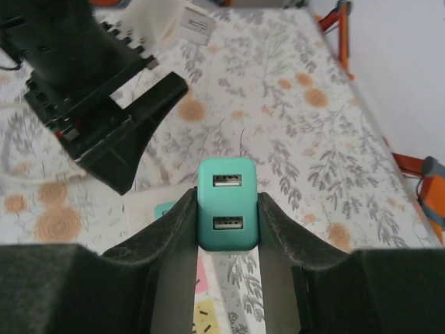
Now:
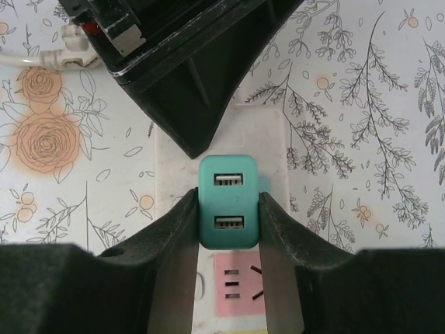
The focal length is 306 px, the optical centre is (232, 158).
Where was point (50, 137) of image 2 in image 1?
[61, 222]
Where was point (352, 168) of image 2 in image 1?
hidden
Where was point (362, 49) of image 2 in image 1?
[236, 147]
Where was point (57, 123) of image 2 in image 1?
[64, 214]
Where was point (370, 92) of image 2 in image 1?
hidden
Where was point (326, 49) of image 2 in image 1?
[217, 150]
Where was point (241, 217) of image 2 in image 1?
moved
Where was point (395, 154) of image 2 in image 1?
hidden
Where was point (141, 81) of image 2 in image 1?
moved
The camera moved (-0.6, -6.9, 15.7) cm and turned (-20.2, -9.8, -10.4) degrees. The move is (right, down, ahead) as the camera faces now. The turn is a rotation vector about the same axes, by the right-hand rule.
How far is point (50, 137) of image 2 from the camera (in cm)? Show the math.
Match in image 1: (61, 222)
Lens distortion: small
With the camera's turn undone = (61, 222) rotated by (20.2, 9.8, 10.4) degrees = (125, 87)
Shift in x = 125 - 50 = 75 px
Pixels from centre = 125 - 232 = -107 px
Depth = (focal length * move right - pixels from centre * move ahead) / shift = (306 * (-0.6) - (-107) * 15.7) / 75 = (-183.6 - (-1679.9)) / 75 = 1496.3 / 75 = 20.0 cm
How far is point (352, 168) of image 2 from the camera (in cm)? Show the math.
Match in image 1: hidden, so can't triangulate
Estimated depth: about 21.3 cm
